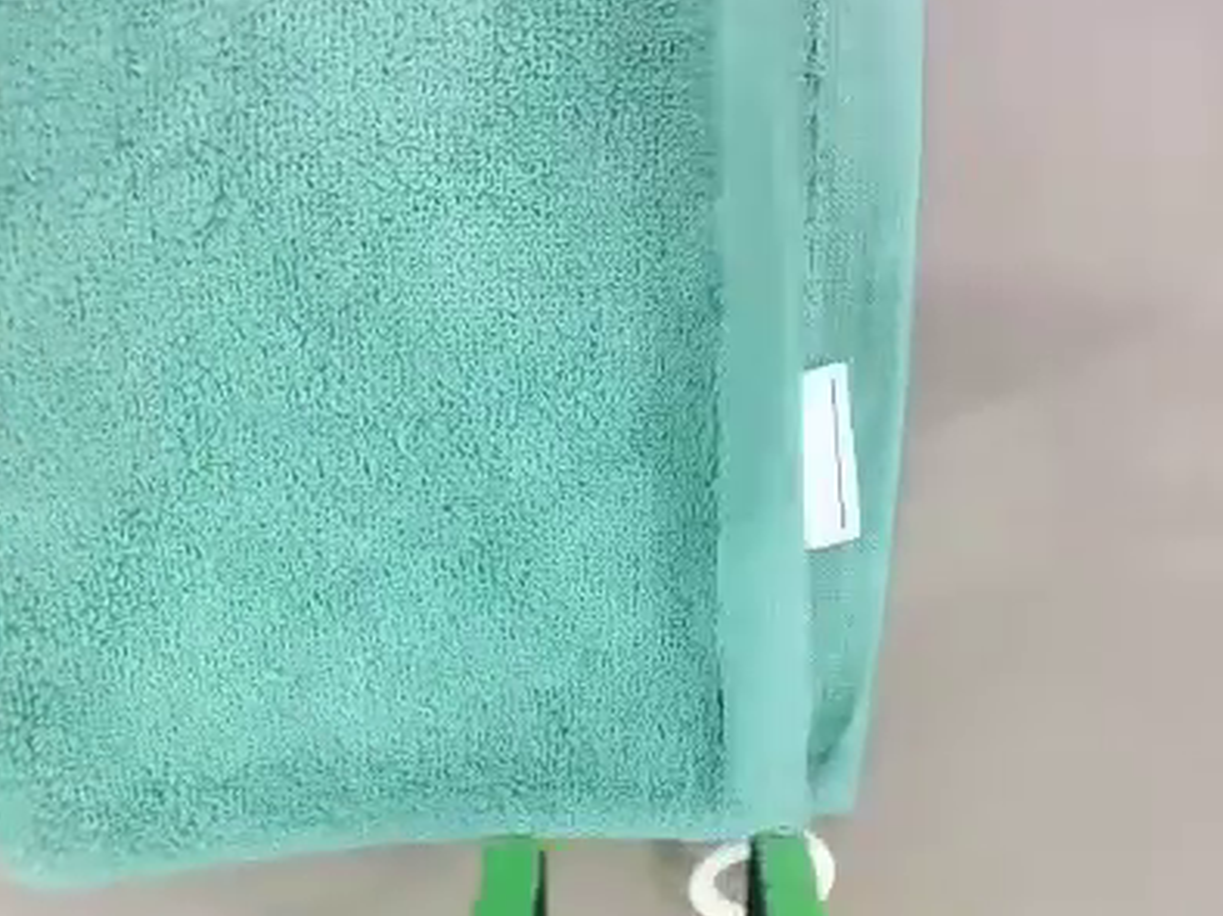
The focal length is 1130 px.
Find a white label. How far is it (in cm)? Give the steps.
Position in the image: (830, 458)
Edges: (830, 364), (830, 544)
Size in the image = 544 − 364 = 180 px
Physical size ≈ 3.2 cm
Distance from the camera = focal length × physical size ÷ size in the image = 1130 × 3.2 ÷ 180 = 20.1 cm
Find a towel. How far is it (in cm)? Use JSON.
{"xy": [330, 386], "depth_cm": 17.8}
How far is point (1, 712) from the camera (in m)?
0.19
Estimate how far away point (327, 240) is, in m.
0.17
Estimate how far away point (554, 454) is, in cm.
18.6
